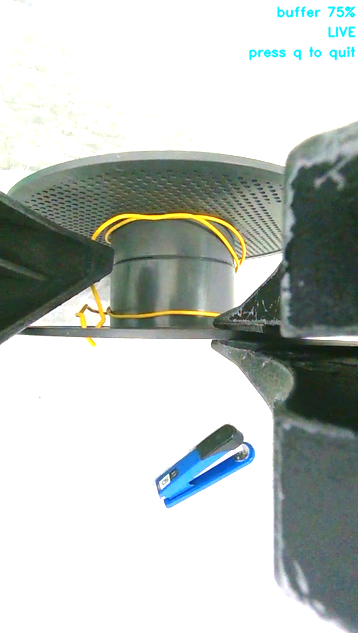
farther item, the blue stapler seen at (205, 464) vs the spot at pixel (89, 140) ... The blue stapler seen at (205, 464)
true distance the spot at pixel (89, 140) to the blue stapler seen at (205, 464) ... 41.5 centimeters
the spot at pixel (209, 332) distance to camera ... 12.0 centimeters
